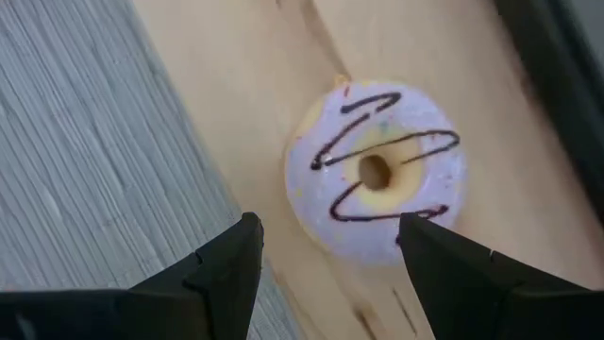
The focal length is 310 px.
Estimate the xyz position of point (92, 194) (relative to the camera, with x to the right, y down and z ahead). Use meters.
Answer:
(-0.095, 0.010, 0.138)

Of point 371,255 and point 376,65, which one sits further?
point 376,65

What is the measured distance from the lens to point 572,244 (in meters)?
0.169

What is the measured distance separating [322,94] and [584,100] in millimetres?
134

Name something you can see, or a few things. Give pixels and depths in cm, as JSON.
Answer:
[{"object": "lilac donut", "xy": [377, 170], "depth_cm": 15.0}]

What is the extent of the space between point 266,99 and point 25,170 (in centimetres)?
11.2

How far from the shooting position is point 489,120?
0.541ft

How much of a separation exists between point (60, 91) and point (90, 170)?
0.039 m

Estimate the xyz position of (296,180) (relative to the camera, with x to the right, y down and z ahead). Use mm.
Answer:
(-3, 4, 127)

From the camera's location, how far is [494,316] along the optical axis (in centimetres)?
6.2

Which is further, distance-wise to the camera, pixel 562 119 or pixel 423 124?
pixel 562 119

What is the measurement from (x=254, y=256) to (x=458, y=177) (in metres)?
0.101

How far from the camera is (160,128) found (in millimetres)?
143

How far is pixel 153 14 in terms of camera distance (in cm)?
14.5

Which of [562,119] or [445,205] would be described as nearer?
[445,205]

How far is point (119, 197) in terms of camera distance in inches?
5.49

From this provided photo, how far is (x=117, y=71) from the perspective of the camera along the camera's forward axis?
142 mm

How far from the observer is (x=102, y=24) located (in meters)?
0.142
